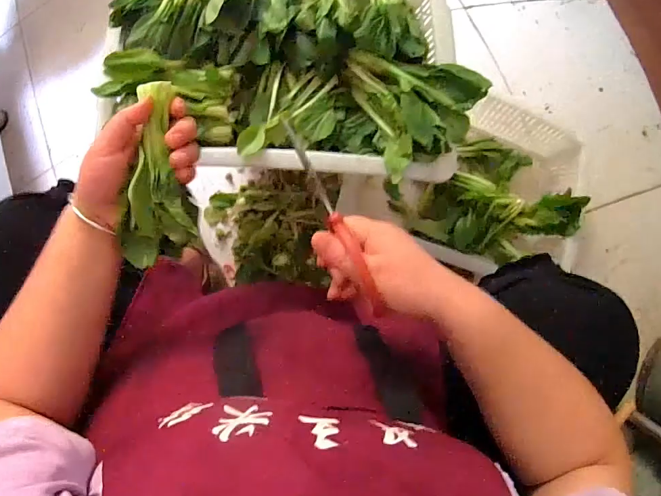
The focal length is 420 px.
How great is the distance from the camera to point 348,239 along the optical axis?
310 millimetres

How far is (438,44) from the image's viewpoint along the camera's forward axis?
1.559ft

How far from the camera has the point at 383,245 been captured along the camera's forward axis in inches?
12.54

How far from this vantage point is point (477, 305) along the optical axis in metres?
0.303

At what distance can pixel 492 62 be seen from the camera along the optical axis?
0.838 m

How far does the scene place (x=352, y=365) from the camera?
1.166 feet

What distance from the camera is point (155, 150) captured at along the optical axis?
11.61 inches

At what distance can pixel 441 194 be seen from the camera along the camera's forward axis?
78.9 cm
